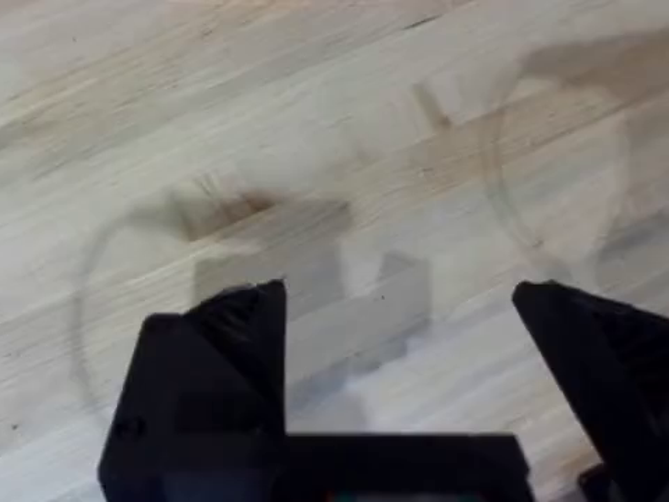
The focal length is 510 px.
[request] Checking: how far is the surface at x=71, y=321 from my camera right now? (Unit: millimetres)
[reply] 376 millimetres
[request] Depth to the surface at x=652, y=166, please. (Unit: millimetres)
[reply] 476 millimetres
[request] distance from camera to the surface at x=24, y=354? (Unit: millimetres)
[reply] 369 millimetres
[request] So how far is the surface at x=441, y=388 from the surface at x=652, y=166? (Unit: millimetres)
[reply] 271 millimetres
[request] Estimate how far from the lens the surface at x=181, y=45 is. (Unit: millimetres)
[reply] 395 millimetres
